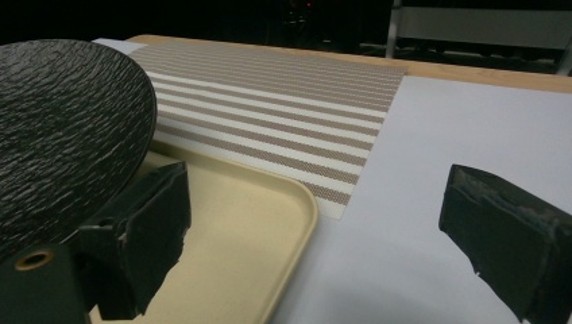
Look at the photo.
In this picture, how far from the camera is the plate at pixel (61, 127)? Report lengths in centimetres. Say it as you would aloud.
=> Twenty-one centimetres
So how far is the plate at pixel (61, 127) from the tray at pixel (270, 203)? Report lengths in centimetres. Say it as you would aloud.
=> Sixteen centimetres
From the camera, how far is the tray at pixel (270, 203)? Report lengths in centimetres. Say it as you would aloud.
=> Twenty-two centimetres
